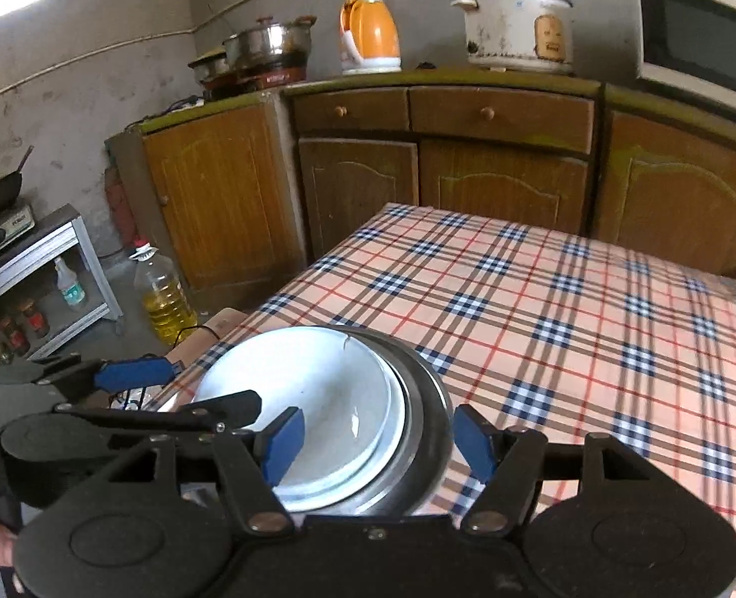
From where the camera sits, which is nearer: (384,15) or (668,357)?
(668,357)

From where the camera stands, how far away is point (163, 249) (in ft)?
3.66

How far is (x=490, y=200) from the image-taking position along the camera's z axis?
2.374 feet

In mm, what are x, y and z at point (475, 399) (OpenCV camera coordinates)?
(91, 83, 299)

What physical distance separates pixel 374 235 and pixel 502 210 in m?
0.32

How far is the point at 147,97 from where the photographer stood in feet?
4.96

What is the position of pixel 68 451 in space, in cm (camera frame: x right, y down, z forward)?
(-9.9, 4.7, 8.6)

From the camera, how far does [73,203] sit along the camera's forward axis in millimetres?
1375

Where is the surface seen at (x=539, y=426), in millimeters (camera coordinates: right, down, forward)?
(137, 100, 266)

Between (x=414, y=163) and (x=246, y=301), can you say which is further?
(x=246, y=301)

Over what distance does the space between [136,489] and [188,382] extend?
30.6 cm

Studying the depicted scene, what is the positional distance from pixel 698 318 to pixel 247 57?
123.7cm

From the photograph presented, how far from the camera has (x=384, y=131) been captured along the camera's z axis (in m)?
0.77

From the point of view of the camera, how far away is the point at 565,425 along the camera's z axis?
0.857ft

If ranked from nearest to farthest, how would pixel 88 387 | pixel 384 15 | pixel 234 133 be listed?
pixel 88 387, pixel 384 15, pixel 234 133

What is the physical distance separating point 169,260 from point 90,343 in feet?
1.75

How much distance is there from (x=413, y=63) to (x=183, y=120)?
0.75m

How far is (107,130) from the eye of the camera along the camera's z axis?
1.41 metres

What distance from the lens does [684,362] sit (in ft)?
0.93

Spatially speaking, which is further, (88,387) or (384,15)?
(384,15)

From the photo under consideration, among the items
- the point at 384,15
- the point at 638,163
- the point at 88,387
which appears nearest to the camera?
the point at 88,387

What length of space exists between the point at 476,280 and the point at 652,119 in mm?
443

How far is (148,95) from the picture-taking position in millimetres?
1512
